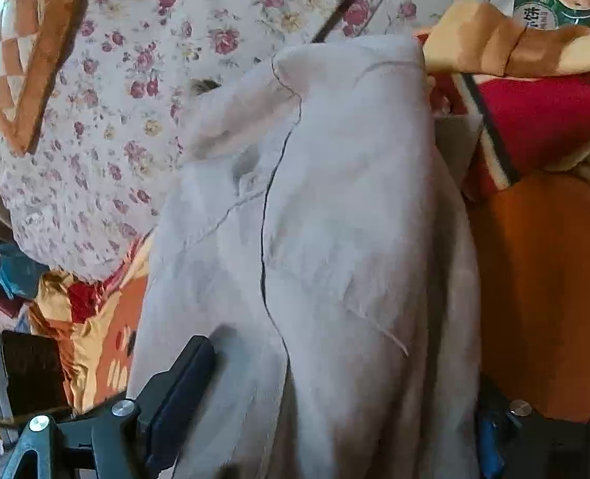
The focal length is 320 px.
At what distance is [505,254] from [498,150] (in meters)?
0.05

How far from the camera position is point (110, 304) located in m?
0.54

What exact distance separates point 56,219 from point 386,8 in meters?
0.75

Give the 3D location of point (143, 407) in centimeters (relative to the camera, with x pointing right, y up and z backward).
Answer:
(-4.3, -4.5, -7.4)

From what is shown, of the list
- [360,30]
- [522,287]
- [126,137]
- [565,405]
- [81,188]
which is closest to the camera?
[565,405]

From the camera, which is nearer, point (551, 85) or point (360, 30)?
point (551, 85)

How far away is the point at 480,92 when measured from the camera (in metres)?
0.14

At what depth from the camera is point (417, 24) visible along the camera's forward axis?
0.20 meters

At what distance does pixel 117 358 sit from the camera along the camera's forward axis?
376 mm

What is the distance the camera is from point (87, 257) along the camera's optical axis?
0.59 m

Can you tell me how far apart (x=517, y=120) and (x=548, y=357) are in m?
0.10

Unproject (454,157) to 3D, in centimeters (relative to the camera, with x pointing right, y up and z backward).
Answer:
(7.3, 3.9, -13.3)

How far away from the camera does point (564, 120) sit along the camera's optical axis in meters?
0.10

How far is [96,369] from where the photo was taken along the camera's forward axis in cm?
44.1

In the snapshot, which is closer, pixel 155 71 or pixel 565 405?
pixel 565 405

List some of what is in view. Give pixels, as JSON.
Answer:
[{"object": "green snack packet", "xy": [554, 5]}, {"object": "patchwork cushion", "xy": [29, 46]}]

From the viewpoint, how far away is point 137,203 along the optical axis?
1.386 feet

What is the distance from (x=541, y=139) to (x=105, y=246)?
630 mm
